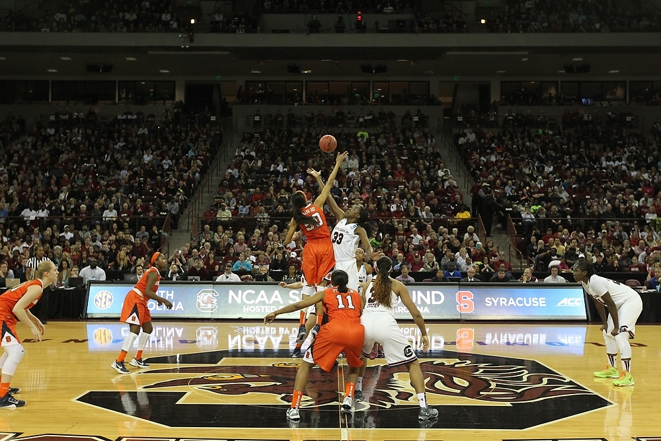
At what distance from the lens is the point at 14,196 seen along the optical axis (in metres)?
24.3

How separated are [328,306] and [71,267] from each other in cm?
1337

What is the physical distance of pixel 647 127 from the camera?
3350 centimetres

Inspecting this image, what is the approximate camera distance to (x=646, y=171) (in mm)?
27156

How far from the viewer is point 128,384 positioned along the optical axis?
9164 mm

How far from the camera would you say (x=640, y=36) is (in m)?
29.2

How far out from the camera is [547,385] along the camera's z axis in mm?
9266

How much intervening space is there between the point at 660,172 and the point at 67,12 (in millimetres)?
25933

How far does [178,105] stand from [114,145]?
4.76 m

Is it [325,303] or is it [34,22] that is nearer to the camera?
[325,303]

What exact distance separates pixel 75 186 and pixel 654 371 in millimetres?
20888

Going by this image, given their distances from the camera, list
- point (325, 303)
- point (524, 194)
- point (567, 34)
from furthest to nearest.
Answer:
point (567, 34) > point (524, 194) > point (325, 303)

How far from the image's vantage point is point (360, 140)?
29.0m

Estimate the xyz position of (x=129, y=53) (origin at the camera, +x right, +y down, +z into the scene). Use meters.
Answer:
(-9.12, -7.57, 31.25)

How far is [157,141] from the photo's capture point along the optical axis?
2991 cm

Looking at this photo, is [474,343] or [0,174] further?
[0,174]

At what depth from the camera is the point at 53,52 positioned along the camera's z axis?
3097 centimetres

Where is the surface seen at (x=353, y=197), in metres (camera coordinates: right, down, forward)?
(0.79, -0.78, 23.06)

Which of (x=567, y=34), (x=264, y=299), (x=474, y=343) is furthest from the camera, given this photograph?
(x=567, y=34)

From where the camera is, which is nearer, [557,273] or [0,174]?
[557,273]

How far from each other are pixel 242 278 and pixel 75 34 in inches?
679

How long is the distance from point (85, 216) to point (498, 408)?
59.3ft

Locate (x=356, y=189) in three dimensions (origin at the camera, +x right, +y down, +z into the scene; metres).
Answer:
(0.91, -1.08, 23.95)
